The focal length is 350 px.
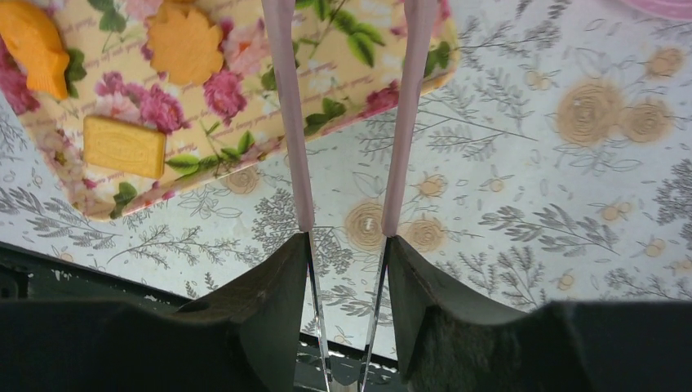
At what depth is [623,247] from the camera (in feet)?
0.88

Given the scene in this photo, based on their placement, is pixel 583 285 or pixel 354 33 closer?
pixel 354 33

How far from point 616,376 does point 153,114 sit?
11.22 inches

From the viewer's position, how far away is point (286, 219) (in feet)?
0.89

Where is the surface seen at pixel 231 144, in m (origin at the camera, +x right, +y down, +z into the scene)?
(-0.086, -0.040, 0.256)

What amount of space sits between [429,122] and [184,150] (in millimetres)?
179

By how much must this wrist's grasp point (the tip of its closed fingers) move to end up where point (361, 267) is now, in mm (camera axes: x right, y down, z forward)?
(11, 35, 131)

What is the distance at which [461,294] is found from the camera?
8.3 cm

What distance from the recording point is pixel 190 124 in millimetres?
252

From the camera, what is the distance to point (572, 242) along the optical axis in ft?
0.88

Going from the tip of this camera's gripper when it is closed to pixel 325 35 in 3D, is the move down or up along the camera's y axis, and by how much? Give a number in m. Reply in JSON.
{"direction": "up", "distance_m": 0.127}

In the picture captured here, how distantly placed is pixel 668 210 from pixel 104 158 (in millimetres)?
417

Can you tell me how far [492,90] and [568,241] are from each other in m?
0.13

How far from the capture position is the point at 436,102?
24.6cm

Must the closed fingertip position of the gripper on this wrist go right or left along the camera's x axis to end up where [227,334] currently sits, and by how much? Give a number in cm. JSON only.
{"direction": "left", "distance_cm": 1.7}

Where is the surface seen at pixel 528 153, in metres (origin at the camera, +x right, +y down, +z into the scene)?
(0.129, -0.034, 0.253)

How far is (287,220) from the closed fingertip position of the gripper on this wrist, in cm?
13.2

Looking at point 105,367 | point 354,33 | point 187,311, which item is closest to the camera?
point 105,367

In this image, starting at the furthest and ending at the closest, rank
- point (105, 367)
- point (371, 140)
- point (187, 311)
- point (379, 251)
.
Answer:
1. point (379, 251)
2. point (371, 140)
3. point (187, 311)
4. point (105, 367)

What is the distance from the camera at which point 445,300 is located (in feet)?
0.26

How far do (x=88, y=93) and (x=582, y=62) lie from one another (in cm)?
34.4

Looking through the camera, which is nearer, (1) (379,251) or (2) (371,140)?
(2) (371,140)

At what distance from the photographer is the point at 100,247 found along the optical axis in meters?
0.28

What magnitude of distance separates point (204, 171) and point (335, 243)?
0.366 feet

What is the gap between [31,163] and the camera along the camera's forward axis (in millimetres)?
268

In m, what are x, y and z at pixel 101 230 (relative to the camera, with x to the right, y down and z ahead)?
(-0.199, 0.025, 0.281)

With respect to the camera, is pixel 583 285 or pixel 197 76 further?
pixel 583 285
